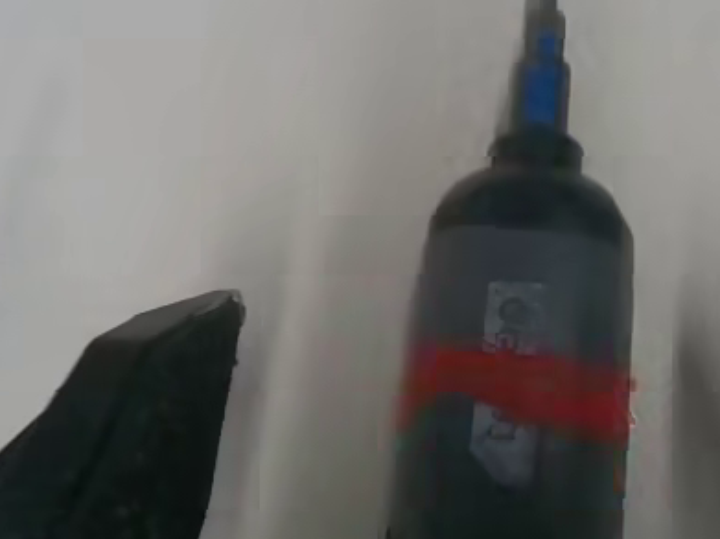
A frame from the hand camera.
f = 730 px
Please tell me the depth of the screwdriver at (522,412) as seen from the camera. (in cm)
9.1cm.

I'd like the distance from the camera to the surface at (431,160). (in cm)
14.2cm.

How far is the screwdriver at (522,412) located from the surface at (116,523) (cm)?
4.9cm.

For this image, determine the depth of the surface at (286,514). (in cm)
12.3cm.

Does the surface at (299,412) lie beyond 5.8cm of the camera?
Yes.

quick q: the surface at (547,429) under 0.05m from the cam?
No.

